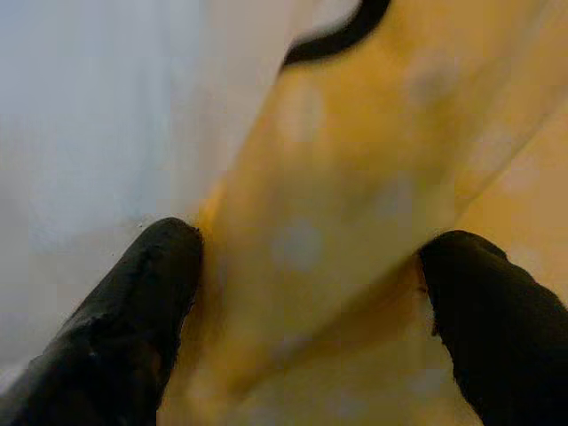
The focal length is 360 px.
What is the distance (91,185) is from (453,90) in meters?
0.096

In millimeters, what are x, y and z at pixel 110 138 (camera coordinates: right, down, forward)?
(-50, -21, 102)

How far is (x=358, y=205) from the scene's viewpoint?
0.082 meters

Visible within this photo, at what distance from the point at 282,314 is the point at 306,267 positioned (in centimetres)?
1.3

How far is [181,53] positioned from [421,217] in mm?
83

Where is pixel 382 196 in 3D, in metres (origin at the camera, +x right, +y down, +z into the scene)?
(0.022, -0.003, 0.082)

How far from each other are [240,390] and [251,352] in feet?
0.036

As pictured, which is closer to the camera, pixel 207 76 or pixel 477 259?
pixel 477 259

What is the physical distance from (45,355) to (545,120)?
4.44 inches

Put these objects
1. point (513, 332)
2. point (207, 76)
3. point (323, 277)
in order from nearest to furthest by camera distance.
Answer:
point (513, 332) → point (323, 277) → point (207, 76)

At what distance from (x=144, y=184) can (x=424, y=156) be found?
7.4cm

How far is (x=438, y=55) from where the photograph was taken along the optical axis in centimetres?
8.0

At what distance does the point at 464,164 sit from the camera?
0.086 m

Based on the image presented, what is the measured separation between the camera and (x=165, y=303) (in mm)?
70

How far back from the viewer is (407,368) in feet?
0.297

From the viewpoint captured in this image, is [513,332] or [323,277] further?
[323,277]

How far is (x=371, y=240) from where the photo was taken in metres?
0.084

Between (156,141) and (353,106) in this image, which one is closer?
(353,106)

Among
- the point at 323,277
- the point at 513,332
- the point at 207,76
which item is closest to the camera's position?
the point at 513,332

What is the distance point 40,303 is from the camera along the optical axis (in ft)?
0.335

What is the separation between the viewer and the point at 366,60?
0.082 meters

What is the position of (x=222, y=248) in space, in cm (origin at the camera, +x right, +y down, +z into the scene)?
(-1.6, 1.0, 9.4)

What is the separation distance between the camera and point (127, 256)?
76 millimetres
